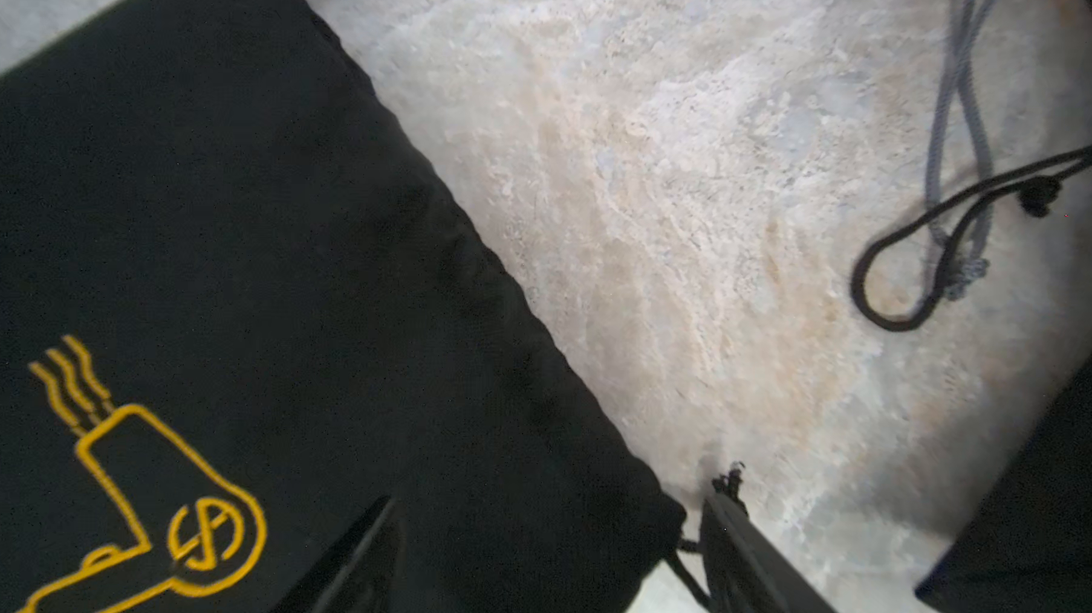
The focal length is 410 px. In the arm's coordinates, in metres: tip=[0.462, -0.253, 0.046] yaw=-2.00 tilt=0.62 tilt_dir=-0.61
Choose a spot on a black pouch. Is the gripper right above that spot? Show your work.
Black pouch: pixel (232, 227)
Going straight down, the gripper lands at: (542, 473)
Error right in the picture ~ -0.087 m
Error up in the picture ~ 0.068 m
Picture right, in the arm's axes = (cos(yaw), sin(yaw)) = (cos(-2.00), sin(-2.00)) = (-0.416, -0.909)
Picture up, in the arm's axes = (-sin(yaw), cos(yaw)) = (0.909, -0.416)
Move = error right * picture right + error up * picture up = -0.087 * (-0.416, -0.909) + 0.068 * (0.909, -0.416) = (0.098, 0.051) m
Target = tip + move = (0.462, -0.253) + (0.098, 0.051) = (0.560, -0.202) m
Distance to move = sqrt(0.098**2 + 0.051**2) = 0.110 m
Lined up (within 0.02 m)? 0.110 >= 0.02, so no
